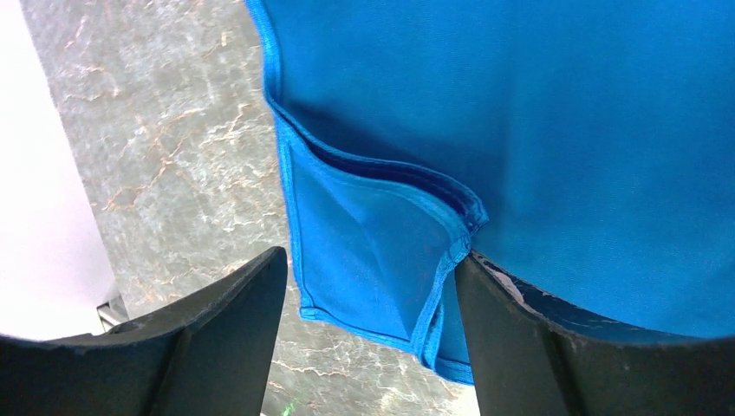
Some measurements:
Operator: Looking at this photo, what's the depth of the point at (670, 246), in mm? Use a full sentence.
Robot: Relative to the camera, the point at (670, 246) sits at a depth of 121 millimetres.
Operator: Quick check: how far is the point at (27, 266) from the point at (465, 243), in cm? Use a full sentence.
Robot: The actual distance between the point at (27, 266) and the point at (465, 243) is close to 50 centimetres.
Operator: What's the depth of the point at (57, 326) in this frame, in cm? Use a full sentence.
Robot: From the viewpoint of this photo, the point at (57, 326) is 45 centimetres away.
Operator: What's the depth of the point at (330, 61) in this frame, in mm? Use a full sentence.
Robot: Looking through the camera, the point at (330, 61) is about 164 millimetres away.
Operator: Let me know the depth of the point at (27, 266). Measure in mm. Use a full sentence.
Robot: The point at (27, 266) lies at roughly 416 millimetres from the camera.
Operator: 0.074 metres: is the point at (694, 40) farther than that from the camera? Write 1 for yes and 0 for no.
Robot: 1
